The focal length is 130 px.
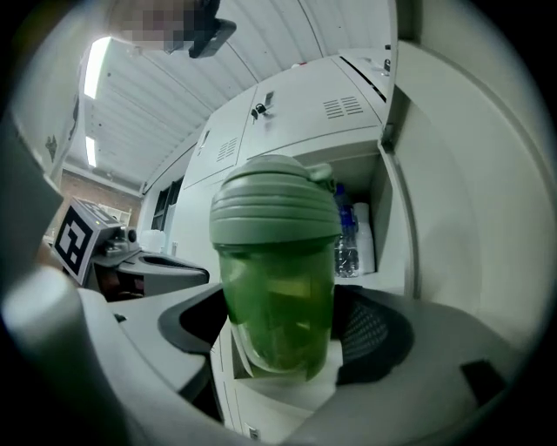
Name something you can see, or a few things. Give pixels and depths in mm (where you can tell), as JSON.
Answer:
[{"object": "locker door", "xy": [470, 218]}, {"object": "green bottle", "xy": [273, 270], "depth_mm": 54}]

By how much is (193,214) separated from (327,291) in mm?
348

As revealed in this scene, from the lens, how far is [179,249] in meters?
0.304

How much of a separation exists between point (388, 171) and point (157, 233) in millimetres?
1631

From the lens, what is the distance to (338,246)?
289 millimetres

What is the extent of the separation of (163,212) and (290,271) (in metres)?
3.467

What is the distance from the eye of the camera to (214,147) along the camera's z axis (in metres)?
0.349

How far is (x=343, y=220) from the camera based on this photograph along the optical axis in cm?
28.4

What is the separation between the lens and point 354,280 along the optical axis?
0.234 metres

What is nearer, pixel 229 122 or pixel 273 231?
pixel 273 231

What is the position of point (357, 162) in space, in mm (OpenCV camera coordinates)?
(162, -124, 235)

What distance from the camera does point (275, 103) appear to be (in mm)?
272

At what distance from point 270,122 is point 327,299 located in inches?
13.15

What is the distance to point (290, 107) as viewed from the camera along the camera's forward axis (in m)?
0.241

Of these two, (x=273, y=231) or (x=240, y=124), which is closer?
(x=273, y=231)

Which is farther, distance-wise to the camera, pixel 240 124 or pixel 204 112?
pixel 204 112

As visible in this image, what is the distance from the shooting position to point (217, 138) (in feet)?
1.183

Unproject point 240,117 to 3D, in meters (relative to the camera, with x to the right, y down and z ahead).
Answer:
(-0.117, -0.323, 0.332)
